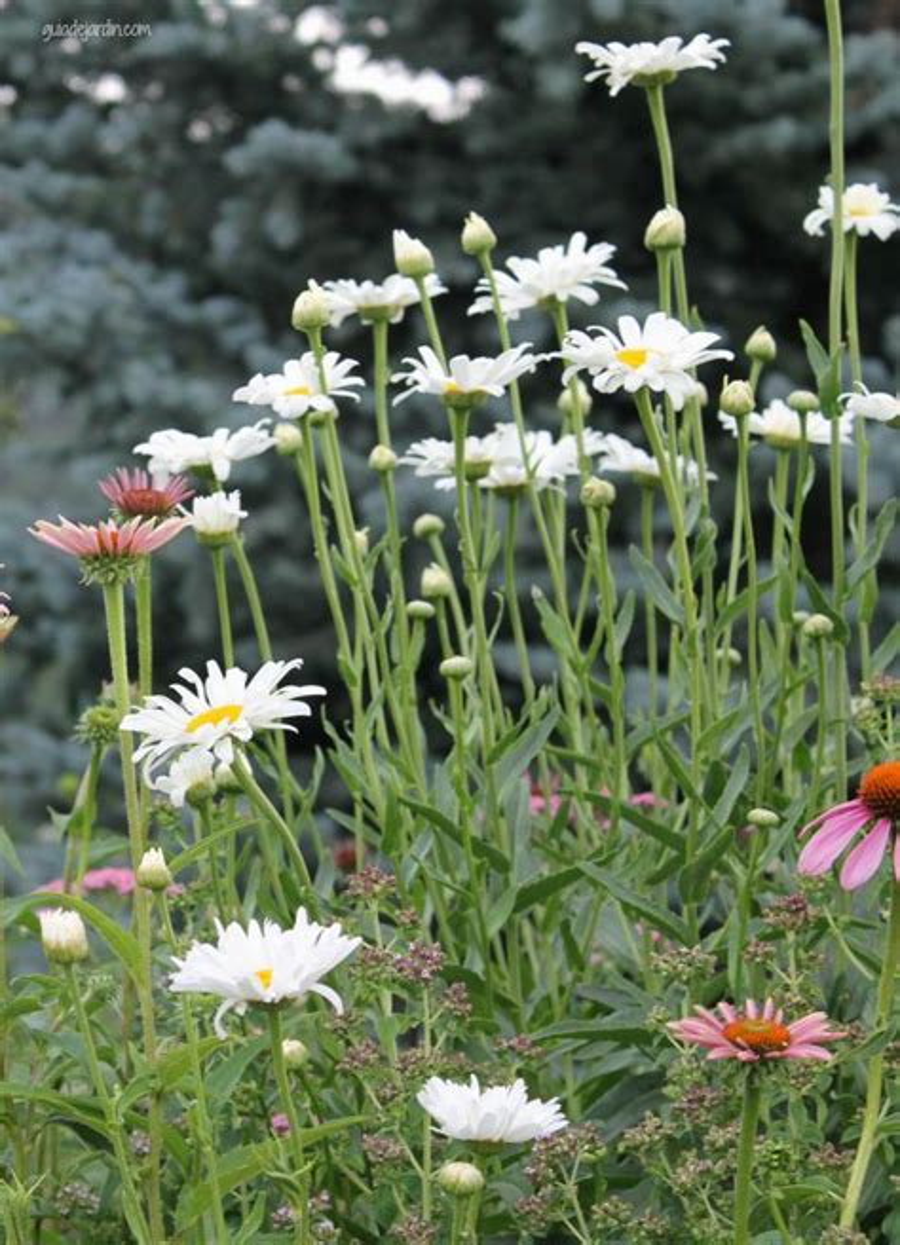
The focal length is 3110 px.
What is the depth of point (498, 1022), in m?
1.692
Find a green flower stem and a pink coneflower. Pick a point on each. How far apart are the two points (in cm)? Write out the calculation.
Green flower stem: pixel (861, 450), depth ≈ 177.3 cm
Pink coneflower: pixel (756, 1033), depth ≈ 128.0 cm
Difference in the image plane ≈ 28.8 cm
Depth difference = 177.3 - 128.0 = 49.3 cm
Distance = sqrt(difference in the image plane^2 + depth difference^2) = sqrt(28.8^2 + 49.3^2) = 57.1 cm
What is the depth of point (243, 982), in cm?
131.4
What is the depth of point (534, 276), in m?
1.823
